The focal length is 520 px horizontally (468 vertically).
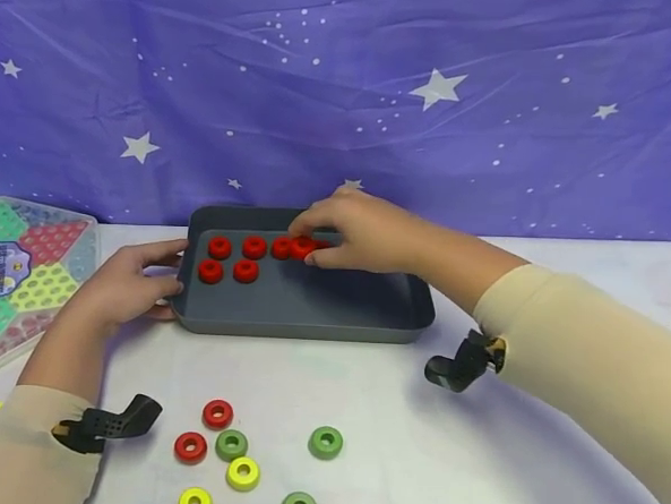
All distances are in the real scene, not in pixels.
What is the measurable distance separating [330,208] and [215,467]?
280mm

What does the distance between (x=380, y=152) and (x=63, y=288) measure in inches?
15.15

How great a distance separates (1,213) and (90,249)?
151 mm

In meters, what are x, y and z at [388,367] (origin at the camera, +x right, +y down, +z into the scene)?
(0.051, 0.129, 0.545)

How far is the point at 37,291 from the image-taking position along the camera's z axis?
530mm

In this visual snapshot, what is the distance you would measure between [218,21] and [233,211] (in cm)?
27.9

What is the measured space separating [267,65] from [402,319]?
32.0 cm

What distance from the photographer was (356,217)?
48.6cm

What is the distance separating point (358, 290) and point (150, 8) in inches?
14.86

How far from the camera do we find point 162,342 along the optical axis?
53.0 cm

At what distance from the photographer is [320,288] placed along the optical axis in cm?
59.5

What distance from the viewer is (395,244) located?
46.6 cm

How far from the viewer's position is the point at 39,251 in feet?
1.87

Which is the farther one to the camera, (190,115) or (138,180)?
(138,180)

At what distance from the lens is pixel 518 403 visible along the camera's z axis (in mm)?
532

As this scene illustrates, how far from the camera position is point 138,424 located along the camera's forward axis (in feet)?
1.32

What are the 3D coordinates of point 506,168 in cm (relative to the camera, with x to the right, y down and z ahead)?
(17.5, -9.8, 58.8)

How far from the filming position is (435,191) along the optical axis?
615 millimetres

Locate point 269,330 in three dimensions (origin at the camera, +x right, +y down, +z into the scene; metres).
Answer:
(-0.070, 0.093, 0.550)
